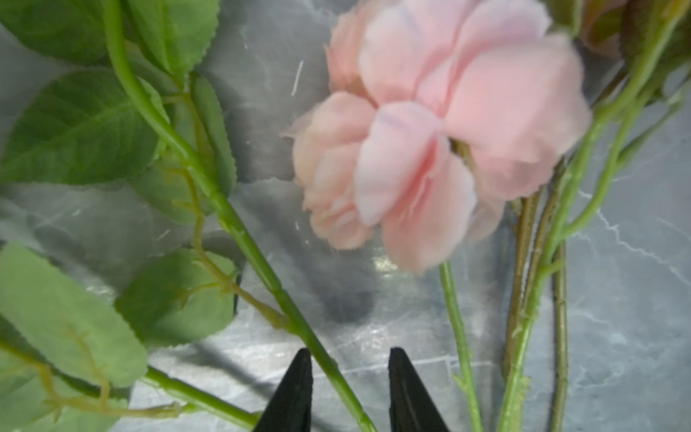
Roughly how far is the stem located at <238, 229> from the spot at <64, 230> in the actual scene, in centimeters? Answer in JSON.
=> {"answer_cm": 6}
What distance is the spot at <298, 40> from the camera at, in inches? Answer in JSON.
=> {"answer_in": 4}
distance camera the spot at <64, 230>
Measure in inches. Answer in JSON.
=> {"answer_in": 4}
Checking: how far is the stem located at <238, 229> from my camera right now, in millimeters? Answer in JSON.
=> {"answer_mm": 90}
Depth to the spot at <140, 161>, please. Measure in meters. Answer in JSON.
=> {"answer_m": 0.09}
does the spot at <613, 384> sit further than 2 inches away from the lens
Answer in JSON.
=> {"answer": true}
